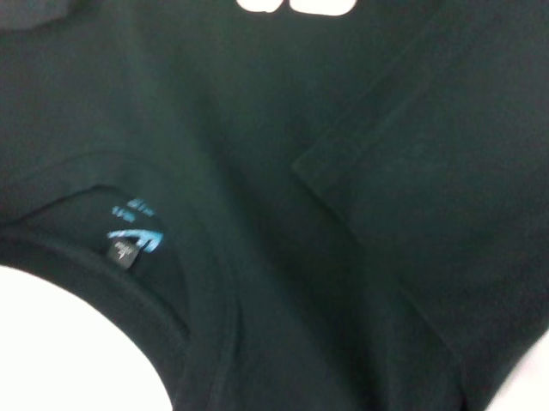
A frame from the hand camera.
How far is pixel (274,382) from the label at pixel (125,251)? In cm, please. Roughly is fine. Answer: approx. 11 centimetres
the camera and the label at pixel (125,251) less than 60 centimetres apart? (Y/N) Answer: Y
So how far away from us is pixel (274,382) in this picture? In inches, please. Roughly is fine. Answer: approx. 9 inches
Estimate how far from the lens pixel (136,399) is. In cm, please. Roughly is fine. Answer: approx. 26 centimetres
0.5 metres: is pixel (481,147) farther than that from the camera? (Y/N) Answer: N
